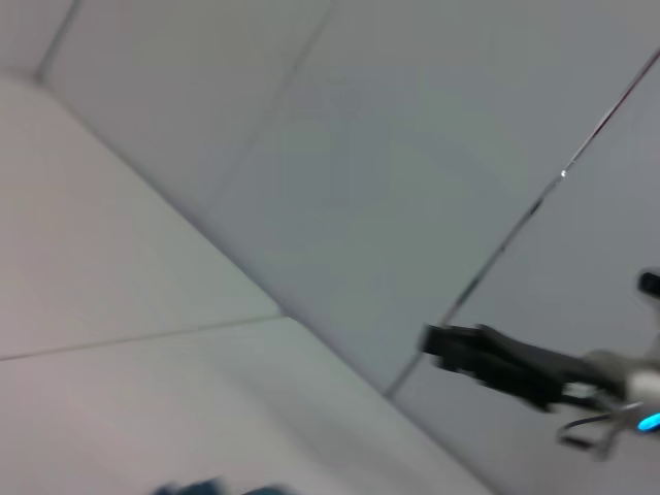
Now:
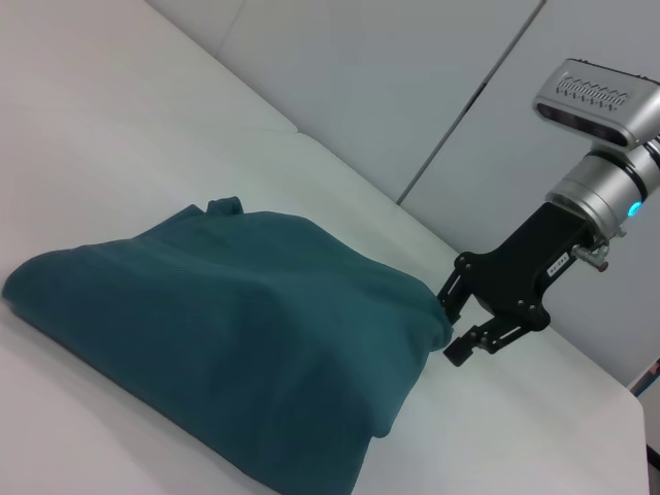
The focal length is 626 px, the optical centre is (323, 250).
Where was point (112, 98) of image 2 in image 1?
[62, 315]
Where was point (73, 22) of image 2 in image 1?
[31, 202]
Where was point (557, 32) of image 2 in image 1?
[550, 237]
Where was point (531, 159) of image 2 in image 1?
hidden
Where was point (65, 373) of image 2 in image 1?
out of view
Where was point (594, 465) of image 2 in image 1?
out of view
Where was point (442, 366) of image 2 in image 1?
out of view
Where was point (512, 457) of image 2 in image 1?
out of view
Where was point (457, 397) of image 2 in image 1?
out of view
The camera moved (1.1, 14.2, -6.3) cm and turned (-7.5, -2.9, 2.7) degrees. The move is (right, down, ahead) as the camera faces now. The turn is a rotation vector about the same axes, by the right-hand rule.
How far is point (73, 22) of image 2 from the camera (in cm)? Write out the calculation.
In image 1: (31, 202)
Lens distortion: small
Without the rotation = (31, 202) rotated by (7.5, 2.9, -2.7) degrees = (60, 133)
Shift in y = 133 - 22 = 111 px
Pixels from centre = 133 - 250 = -117 px
Depth = (focal length · move down - pixels from centre · move ahead) / shift = (626 · 14.2 - (-117) · (-6.3)) / 111 = (8889.2 - 737.1) / 111 = 8152.1 / 111 = 73.4 cm
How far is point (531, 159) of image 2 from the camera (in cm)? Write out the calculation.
In image 1: hidden, so can't triangulate
Estimated depth ≈ 80.2 cm
